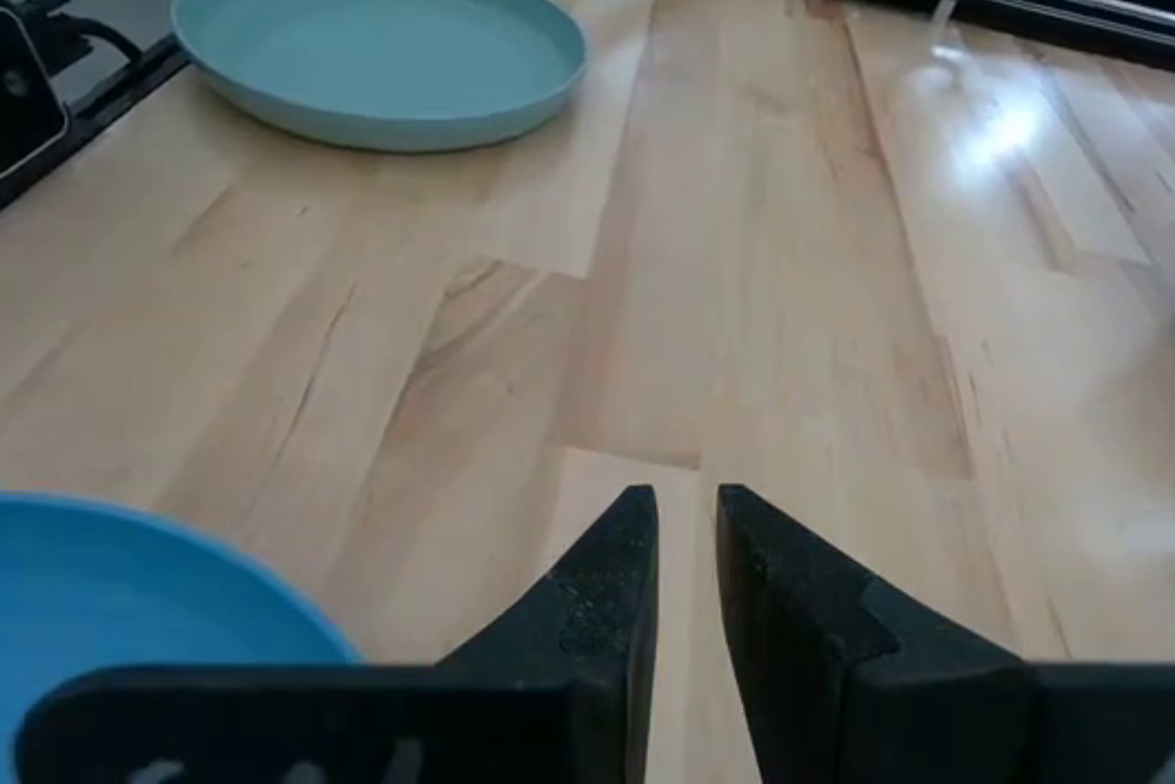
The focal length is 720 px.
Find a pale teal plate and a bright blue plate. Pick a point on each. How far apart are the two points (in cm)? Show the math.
Pale teal plate: at (399, 67), depth: about 34.5 cm
Bright blue plate: at (74, 586), depth: about 14.7 cm
Difference across the image: about 19.5 cm
Depth difference = 34.5 - 14.7 = 19.8 cm
Distance = sqrt(difference across the image^2 + depth difference^2) = sqrt(19.5^2 + 19.8^2) = 27.8 cm
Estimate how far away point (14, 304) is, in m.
0.211
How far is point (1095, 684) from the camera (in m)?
0.034
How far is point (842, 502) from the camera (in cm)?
21.9
